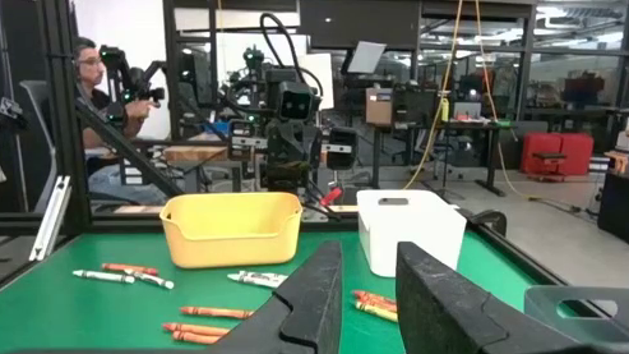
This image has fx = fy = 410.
- Can you see whether the spot at column 412, row 51 or the spot at column 380, row 194 is farther from the camera?
- the spot at column 412, row 51
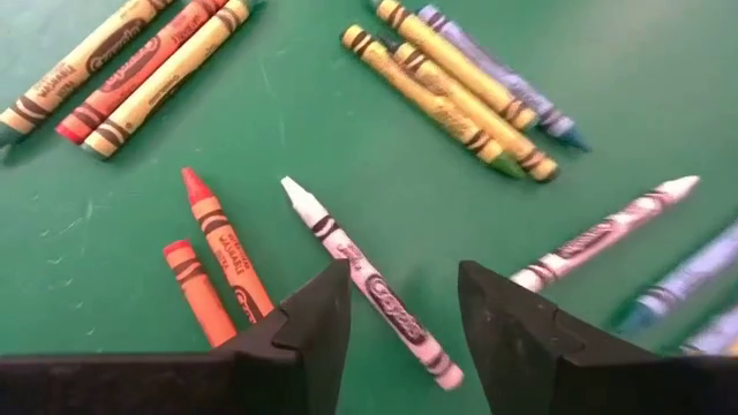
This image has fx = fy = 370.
- Can you see whether the spot at column 163, row 323 or the spot at column 608, row 280 is farther from the camera?
- the spot at column 608, row 280
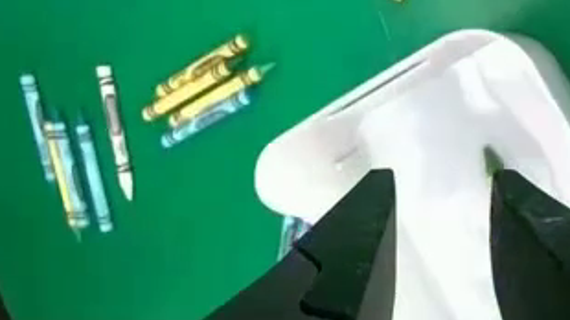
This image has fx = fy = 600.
- Can you see whether the spot at column 293, row 22 or the spot at column 96, row 80 is farther from the camera?
- the spot at column 96, row 80
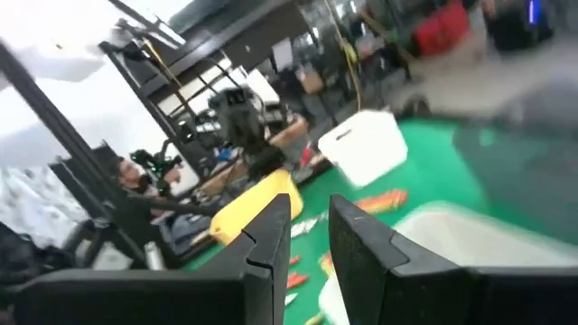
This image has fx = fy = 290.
- Can you see whether the spot at column 442, row 66 or the spot at column 362, row 234 is farther from the camera?
- the spot at column 442, row 66
